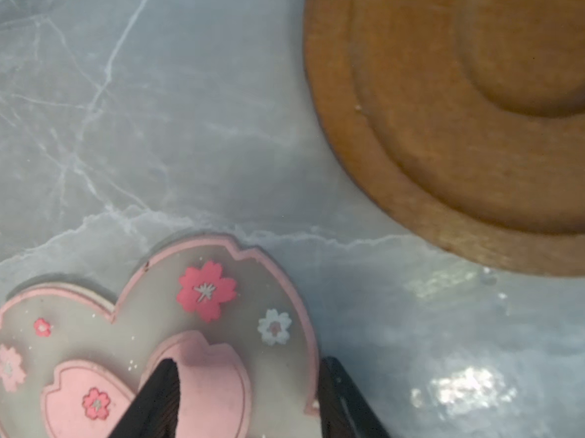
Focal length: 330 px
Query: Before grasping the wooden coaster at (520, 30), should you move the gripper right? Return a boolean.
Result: true
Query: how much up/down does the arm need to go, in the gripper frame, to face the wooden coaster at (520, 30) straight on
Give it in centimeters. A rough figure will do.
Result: up: 8
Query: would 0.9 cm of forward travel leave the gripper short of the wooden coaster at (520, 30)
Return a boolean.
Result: true
